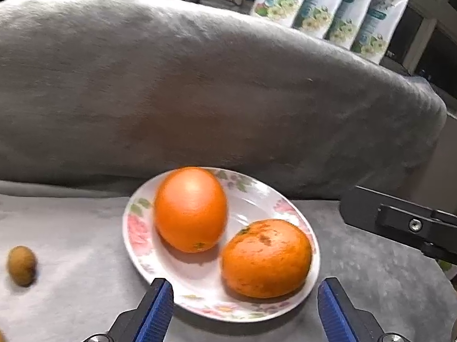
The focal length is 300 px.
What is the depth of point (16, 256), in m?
0.18
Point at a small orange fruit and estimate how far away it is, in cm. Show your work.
Location: (191, 202)
Edges: (190, 167), (190, 252)
Span in the image = 252 - 167 = 85 px
Real span ≈ 7.2 cm
Distance = focal length × real span / span in the image = 300 × 7.2 / 85 = 25.4 cm
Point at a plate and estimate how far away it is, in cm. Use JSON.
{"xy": [193, 274], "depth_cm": 25.2}
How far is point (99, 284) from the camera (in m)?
0.21
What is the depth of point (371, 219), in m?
0.13
